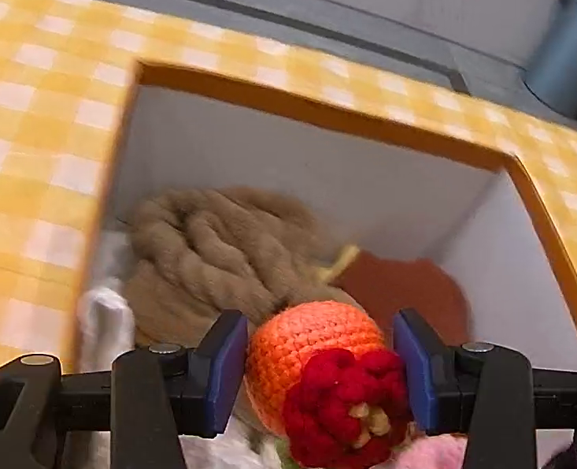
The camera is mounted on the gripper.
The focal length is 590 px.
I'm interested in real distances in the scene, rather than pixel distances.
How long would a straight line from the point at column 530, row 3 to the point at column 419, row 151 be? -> I get 61.1 inches.
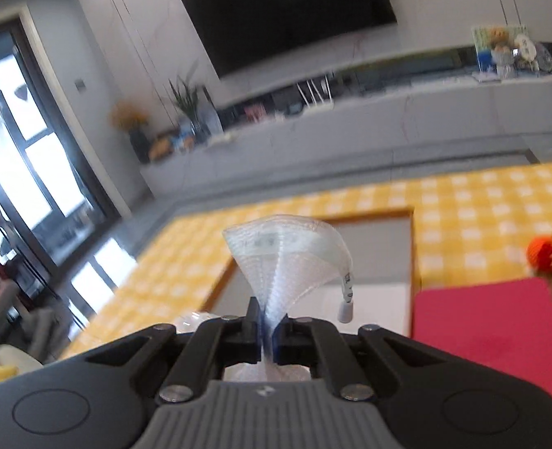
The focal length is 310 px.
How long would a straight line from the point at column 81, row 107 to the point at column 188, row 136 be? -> I get 38.4 inches.
